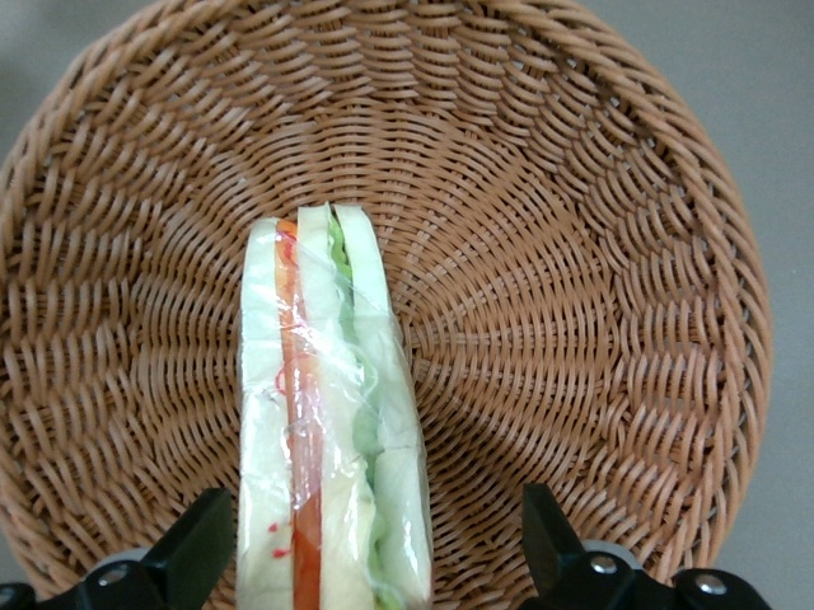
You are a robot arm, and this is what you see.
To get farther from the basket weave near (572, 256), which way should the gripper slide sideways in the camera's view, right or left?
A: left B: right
A
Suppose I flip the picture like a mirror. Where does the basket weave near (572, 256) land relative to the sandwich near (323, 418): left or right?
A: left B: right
A
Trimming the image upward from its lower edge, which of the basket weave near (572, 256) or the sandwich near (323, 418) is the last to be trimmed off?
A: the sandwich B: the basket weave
B
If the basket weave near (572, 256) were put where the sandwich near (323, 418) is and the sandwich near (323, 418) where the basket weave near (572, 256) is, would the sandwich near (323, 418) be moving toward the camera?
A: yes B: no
B
